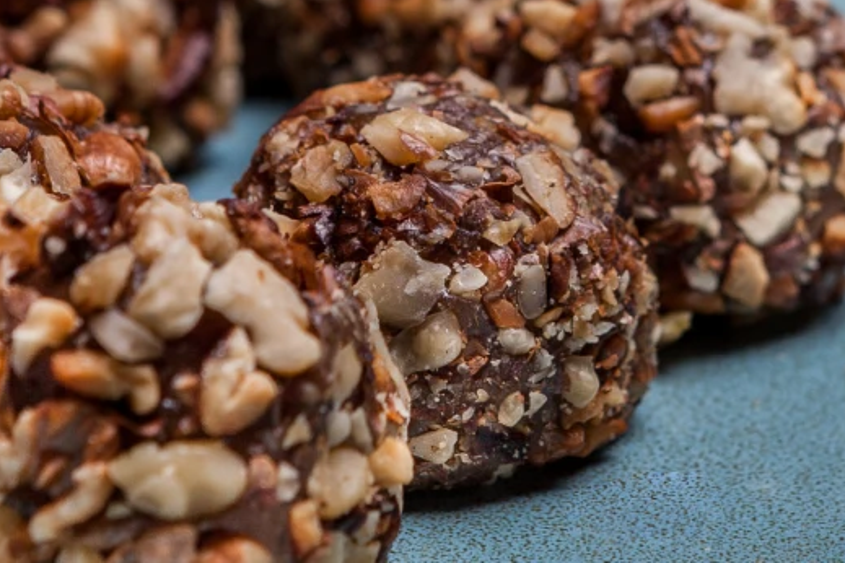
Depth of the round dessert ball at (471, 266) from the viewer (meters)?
Estimated at 0.24m.
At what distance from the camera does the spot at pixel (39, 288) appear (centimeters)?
Close to 22cm.
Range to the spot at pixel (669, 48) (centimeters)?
Close to 26cm.
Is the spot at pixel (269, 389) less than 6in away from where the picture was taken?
No
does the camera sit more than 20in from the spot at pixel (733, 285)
No
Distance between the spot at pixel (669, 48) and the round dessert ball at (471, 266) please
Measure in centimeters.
Around 4cm.
